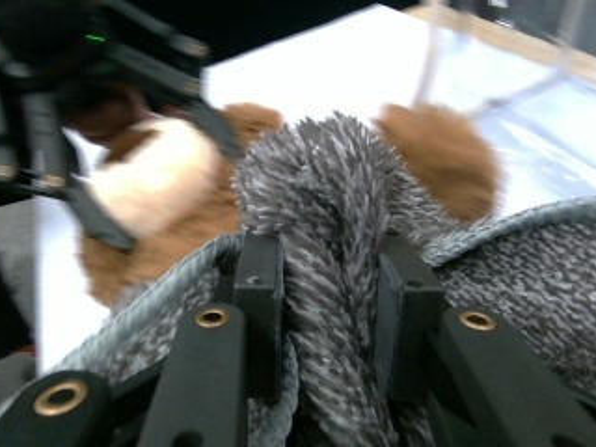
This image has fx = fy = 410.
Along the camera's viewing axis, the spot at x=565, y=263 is 10.6 centimetres out.
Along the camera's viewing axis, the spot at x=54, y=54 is 19.0 centimetres out.
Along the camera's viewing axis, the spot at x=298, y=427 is 7.8 centimetres out.
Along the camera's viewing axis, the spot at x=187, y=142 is 19.0 centimetres out.
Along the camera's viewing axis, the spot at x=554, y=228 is 11.2 centimetres out.
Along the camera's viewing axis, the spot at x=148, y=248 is 17.9 centimetres out.
